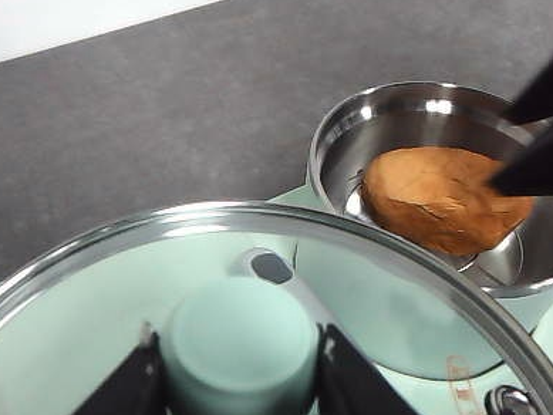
Query: Check which of point column 124, row 385 and point column 27, row 164 is farther from the camera.
Result: point column 27, row 164
Query: Measure how much further back point column 299, row 44 is relative to point column 320, row 141.
Result: roughly 29.5 cm
Query: Is point column 134, row 364 nearer the camera than the potatoes at pixel column 444, row 201, or is it the reverse?
Result: point column 134, row 364
